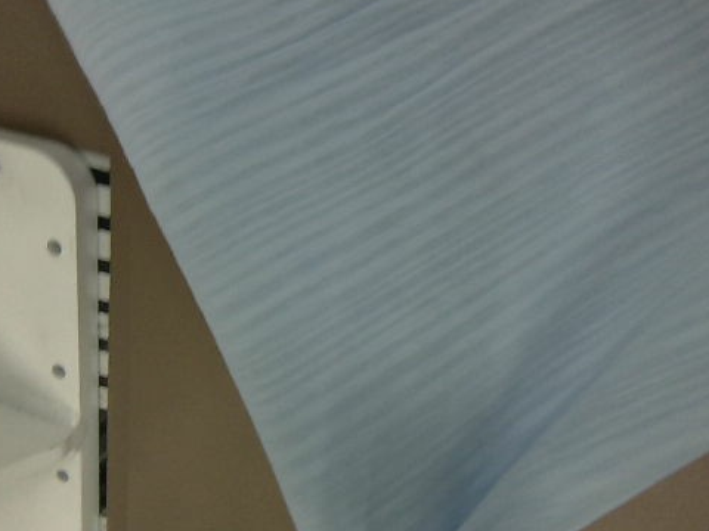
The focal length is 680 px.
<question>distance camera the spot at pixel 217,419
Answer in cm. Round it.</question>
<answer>30 centimeters</answer>
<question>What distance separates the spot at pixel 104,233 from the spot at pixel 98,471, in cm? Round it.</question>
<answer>13 centimeters</answer>
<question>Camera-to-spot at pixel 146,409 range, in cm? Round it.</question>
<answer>31 centimeters</answer>
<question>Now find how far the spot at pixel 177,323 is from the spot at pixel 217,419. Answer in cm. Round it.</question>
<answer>5 centimeters</answer>
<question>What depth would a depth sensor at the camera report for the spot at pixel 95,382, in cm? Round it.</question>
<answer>31 centimeters</answer>
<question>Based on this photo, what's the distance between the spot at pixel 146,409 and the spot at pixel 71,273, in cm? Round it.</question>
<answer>7 centimeters</answer>
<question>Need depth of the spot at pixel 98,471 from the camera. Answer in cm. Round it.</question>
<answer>34 centimeters</answer>
